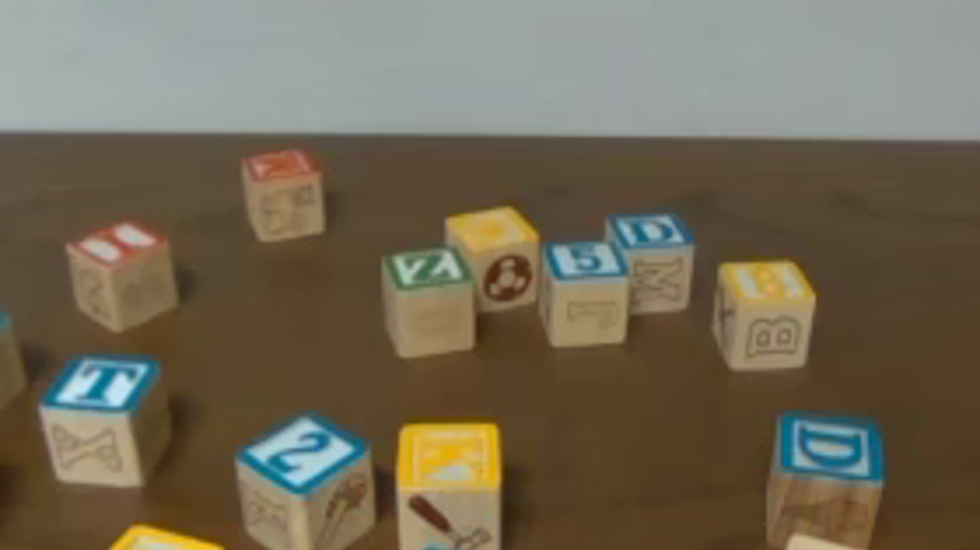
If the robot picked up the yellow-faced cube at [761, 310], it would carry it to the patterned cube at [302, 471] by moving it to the left in the frame.
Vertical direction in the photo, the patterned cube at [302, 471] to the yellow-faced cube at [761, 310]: up.
